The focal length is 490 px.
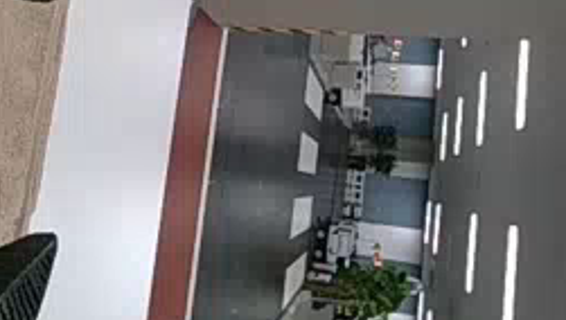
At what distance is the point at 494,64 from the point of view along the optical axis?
798.7 centimetres

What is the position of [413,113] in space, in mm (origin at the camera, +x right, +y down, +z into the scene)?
(3573, -1298, 13743)

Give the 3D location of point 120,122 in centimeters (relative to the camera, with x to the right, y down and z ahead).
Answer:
(-16.2, -3.7, 47.4)

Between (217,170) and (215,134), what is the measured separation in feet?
0.898

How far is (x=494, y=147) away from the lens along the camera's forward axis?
7.593m

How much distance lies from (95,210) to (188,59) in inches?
96.89

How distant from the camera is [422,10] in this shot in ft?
7.966

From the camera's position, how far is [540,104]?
566.3 centimetres

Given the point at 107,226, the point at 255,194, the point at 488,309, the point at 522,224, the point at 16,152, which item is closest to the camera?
the point at 16,152

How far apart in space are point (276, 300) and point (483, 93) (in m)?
4.982

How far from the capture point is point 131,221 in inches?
20.51

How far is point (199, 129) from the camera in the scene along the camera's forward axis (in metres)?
3.072

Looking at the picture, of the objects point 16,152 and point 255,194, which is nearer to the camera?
point 16,152

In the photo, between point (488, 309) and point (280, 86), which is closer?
point (280, 86)

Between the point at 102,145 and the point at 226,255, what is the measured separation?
3612 millimetres

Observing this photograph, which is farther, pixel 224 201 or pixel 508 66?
pixel 508 66

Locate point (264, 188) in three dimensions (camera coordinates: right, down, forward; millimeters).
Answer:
(-195, 279, 5026)

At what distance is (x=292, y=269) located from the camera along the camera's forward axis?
7223mm

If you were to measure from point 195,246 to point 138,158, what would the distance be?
107.26 inches

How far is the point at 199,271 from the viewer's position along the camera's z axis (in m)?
3.453

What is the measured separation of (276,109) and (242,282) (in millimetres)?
1809

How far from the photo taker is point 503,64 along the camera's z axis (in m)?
7.489

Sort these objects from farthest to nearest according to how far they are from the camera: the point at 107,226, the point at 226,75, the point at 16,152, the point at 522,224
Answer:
the point at 522,224 → the point at 226,75 → the point at 107,226 → the point at 16,152
